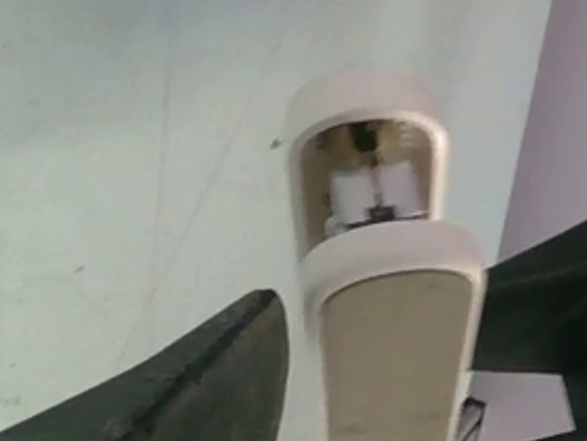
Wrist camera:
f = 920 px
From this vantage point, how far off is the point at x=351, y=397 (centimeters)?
16.7 centimeters
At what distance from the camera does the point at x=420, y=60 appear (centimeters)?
44.6 centimeters
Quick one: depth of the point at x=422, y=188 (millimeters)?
162 millimeters
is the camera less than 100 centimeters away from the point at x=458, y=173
Yes
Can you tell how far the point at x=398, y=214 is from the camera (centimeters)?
15.5 centimeters
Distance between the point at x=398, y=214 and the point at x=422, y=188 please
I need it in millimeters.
10 millimeters
